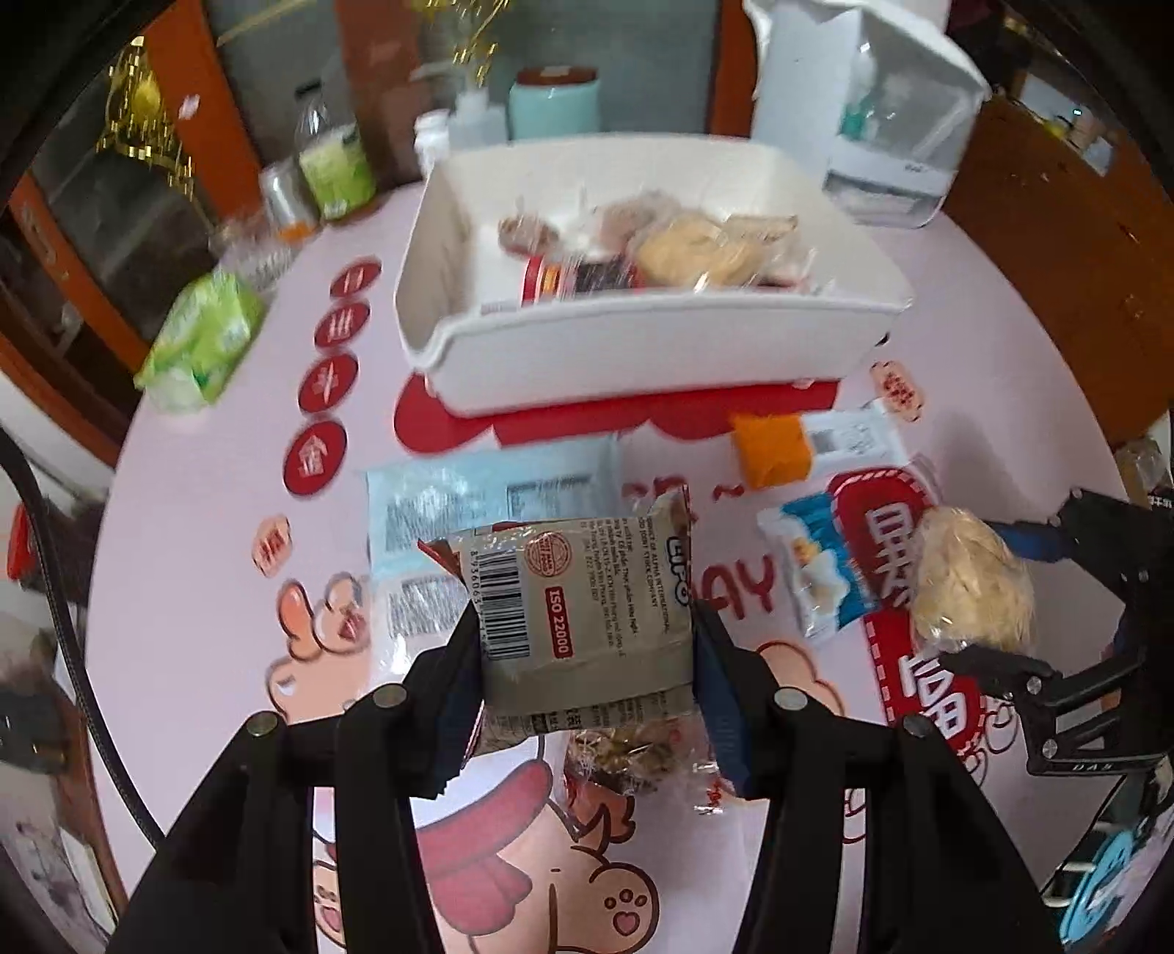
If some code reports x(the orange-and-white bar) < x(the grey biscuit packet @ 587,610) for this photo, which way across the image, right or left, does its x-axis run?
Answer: Left.
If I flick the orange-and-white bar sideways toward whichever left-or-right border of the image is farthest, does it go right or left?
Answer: Left.
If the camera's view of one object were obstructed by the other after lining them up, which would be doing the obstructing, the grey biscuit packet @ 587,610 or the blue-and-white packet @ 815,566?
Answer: The grey biscuit packet.
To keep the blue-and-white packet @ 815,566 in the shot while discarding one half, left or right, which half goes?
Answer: Left.
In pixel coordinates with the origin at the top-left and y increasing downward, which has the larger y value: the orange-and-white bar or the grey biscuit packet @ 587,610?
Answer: The grey biscuit packet.
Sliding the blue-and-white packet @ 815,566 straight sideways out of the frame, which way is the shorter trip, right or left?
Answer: Right.
